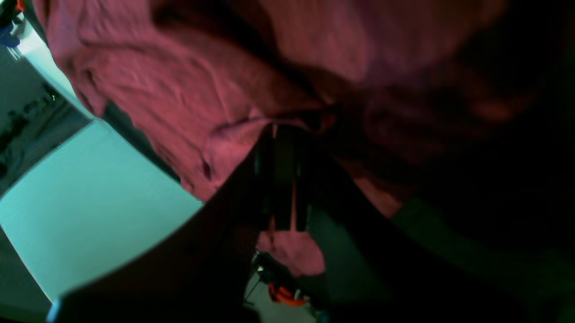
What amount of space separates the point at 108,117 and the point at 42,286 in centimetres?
60.8

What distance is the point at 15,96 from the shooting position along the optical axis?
5.104ft

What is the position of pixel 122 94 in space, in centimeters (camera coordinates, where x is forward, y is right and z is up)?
(24.3, -16.4, 6.7)

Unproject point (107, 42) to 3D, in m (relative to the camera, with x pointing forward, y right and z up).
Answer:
(0.148, -0.110, 0.073)

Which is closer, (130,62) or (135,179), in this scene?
(130,62)

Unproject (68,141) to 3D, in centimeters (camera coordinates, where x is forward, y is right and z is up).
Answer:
(87.9, -79.2, 7.2)

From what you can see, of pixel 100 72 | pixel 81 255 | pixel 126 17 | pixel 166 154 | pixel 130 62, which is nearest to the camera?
pixel 126 17

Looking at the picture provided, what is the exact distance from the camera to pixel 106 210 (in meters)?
0.763

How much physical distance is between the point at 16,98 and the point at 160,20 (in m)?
2.272

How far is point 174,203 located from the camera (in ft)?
2.530

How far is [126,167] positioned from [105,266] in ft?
1.023

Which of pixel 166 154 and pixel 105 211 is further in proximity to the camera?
pixel 105 211

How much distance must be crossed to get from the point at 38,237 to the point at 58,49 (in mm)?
828

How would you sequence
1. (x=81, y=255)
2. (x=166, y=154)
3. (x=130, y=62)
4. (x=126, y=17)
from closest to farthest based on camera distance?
(x=126, y=17), (x=130, y=62), (x=166, y=154), (x=81, y=255)

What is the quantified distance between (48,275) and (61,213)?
0.181 metres

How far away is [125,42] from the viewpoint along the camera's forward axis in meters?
0.133

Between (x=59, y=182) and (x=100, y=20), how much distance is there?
3.113ft

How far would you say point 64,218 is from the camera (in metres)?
0.754

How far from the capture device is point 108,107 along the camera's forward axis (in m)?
0.380

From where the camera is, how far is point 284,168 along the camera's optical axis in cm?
8.9

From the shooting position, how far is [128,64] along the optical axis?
0.552 feet

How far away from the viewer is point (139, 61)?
0.149 meters

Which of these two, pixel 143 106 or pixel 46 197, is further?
pixel 46 197
